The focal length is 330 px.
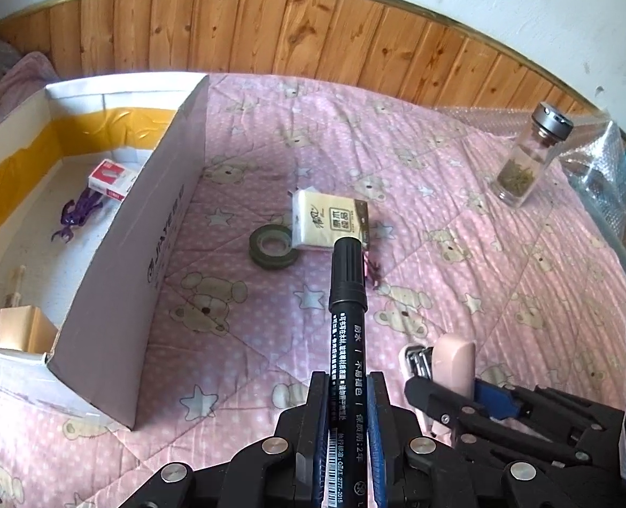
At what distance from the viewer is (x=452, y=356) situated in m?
0.16

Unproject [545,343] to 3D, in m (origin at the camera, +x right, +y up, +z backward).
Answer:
(0.266, -0.095, -0.300)

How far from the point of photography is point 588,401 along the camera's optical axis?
131mm

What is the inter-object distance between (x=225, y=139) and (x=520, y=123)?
0.70m

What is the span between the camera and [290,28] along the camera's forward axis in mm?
542

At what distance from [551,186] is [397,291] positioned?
0.58 metres

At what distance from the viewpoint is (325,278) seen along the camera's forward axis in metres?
0.30

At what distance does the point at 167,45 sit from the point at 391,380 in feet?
2.35

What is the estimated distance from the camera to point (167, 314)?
0.25 m

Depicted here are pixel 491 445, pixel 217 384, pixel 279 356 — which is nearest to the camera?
pixel 491 445

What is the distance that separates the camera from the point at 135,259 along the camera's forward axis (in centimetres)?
18.5

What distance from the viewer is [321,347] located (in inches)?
10.05

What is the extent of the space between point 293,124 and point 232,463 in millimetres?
490

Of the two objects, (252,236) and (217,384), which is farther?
(252,236)

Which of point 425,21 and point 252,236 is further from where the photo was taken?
point 425,21

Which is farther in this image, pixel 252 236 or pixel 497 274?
pixel 497 274

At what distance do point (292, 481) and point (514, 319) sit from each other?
1.112 feet

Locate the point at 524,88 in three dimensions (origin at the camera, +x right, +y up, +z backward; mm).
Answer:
(489, 421, -604)

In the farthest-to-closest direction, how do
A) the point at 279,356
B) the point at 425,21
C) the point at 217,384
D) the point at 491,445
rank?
1. the point at 425,21
2. the point at 279,356
3. the point at 217,384
4. the point at 491,445

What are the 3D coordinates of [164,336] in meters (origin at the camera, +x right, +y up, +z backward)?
(-0.118, -0.061, -0.235)

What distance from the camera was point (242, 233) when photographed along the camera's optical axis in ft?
1.05

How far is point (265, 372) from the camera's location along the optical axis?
0.765 ft

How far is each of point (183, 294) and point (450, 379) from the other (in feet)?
0.70
